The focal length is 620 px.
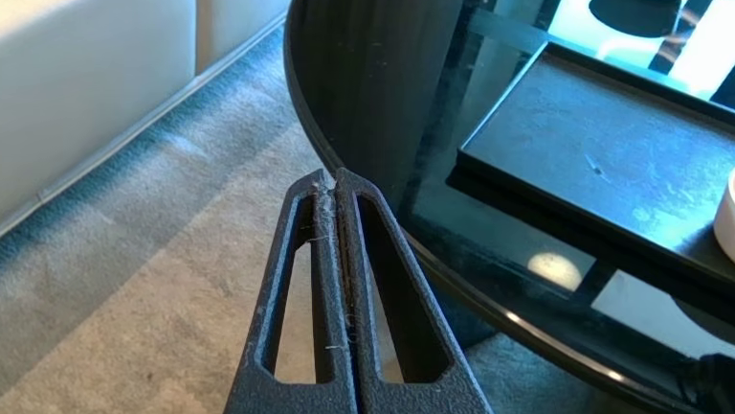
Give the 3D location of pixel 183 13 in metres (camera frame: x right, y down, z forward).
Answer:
(-0.300, -0.313, 0.998)

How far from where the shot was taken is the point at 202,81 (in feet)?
3.805

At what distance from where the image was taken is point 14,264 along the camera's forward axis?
0.934 meters

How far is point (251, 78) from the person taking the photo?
1.376 meters

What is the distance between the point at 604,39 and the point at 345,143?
390 millimetres

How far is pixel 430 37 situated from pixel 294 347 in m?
0.471

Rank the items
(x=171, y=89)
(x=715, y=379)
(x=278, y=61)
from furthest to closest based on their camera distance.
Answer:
(x=278, y=61) > (x=171, y=89) > (x=715, y=379)

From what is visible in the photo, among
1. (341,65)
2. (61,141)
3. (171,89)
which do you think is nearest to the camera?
(341,65)

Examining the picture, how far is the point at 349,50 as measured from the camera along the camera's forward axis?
700 millimetres

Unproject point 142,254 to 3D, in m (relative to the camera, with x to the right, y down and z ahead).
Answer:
(-0.372, 0.079, 0.995)

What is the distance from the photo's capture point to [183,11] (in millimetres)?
995

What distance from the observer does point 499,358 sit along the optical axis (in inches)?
38.07

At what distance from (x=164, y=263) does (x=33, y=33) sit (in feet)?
1.356

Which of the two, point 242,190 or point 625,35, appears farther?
point 242,190

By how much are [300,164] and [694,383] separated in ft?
2.764

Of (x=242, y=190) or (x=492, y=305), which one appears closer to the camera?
(x=492, y=305)

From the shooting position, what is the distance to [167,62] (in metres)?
1.025

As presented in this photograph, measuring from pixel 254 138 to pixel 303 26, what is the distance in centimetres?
54.2

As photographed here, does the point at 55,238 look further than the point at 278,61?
No

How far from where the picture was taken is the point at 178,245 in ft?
3.339

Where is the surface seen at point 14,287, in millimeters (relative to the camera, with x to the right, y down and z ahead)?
(-547, 124, 906)

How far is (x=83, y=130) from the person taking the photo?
0.894 meters

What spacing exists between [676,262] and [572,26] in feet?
1.259
